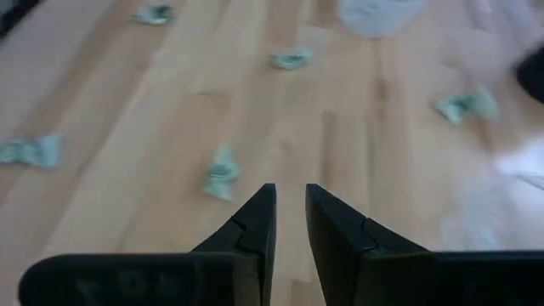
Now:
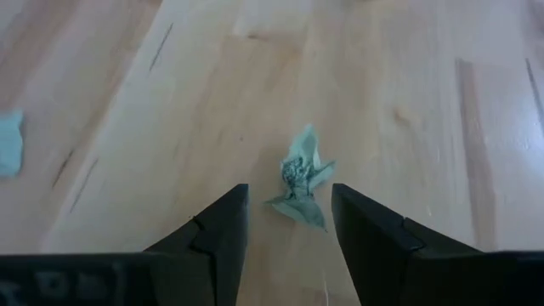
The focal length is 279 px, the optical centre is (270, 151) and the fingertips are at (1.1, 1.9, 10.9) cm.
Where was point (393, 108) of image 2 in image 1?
[282, 139]
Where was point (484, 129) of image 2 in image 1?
[335, 152]
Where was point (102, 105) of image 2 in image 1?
[107, 132]
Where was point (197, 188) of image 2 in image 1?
[157, 184]
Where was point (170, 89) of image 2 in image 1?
[149, 123]
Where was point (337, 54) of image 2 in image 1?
[253, 105]
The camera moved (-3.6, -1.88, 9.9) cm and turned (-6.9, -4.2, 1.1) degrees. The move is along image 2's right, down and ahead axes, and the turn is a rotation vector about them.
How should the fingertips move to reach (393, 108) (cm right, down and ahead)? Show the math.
In image 1: (282, 139)
Lens distortion: small
With the camera's turn undone = (282, 139) rotated by (6.9, 4.2, -1.1) degrees = (302, 104)
Parallax in x = 302 − 393 = -91 px
Pixels from centre = 302 − 270 = 32 px
Depth = (focal length × move right − pixels from centre × move ahead) / parallax = (279 × (-3.6) − 32 × 9.9) / (-91) = (-1004.4 − 316.8) / (-91) = -1321.2 / (-91) = 14.5 cm
Right of the camera = (x − centre x) × depth / focal length = (393 − 270) × 14.5 / 279 = 6.4 cm
Down from the camera = (y − centre y) × depth / focal length = (108 − 151) × 14.5 / 279 = -2.2 cm
Offset = (right, down, depth) − fingertips = (6.4, -2.2, 14.5) − (1.1, 1.9, 10.9) = (5.3, -4.1, 3.6) cm
Would closing now pinch that exact spot? no
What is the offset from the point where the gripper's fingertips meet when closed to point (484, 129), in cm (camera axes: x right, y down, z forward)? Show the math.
In image 1: (335, 152)
Lens distortion: small
With the camera's turn undone = (335, 152) rotated by (6.9, 4.2, -1.1) degrees = (357, 116)
Parallax in x = 357 − 484 = -127 px
Pixels from centre = 357 − 270 = 87 px
Depth = (focal length × move right − pixels from centre × move ahead) / parallax = (279 × (-3.6) − 87 × 9.9) / (-127) = (-1004.4 − 861.3) / (-127) = -1865.7 / (-127) = 14.7 cm
Right of the camera ≈ 11.5 cm
Down from the camera ≈ -1.2 cm
Offset = (right, down, depth) − fingertips = (11.5, -1.2, 14.7) − (1.1, 1.9, 10.9) = (10.4, -3.1, 3.8) cm
Would closing now pinch that exact spot? no
